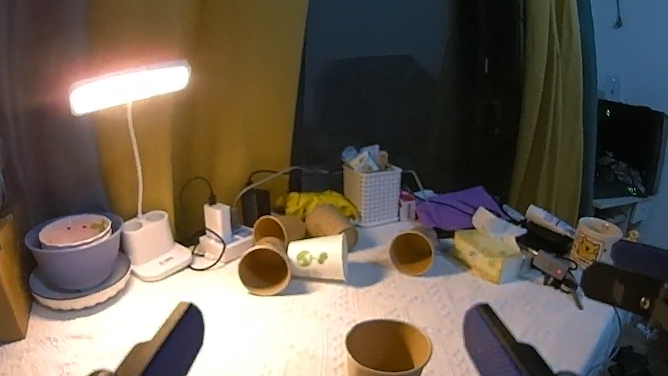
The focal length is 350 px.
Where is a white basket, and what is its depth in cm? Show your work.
Position in the image: (372, 193)
Endpoints: (345, 196), (399, 196)
Apparent size = 399 - 345 = 54 px
Real size ≈ 11.5 cm
Distance from the camera = focal length × real size / apparent size = 350 × 11.5 / 54 = 74.5 cm
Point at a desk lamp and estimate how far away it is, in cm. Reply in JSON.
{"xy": [148, 239], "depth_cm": 50.1}
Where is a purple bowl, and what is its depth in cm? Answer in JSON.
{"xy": [75, 268], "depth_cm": 36.9}
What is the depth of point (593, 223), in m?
0.53
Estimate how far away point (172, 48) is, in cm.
44.7
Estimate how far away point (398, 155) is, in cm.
105.4
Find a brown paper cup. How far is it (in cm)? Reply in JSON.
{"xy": [388, 355], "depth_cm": 30.1}
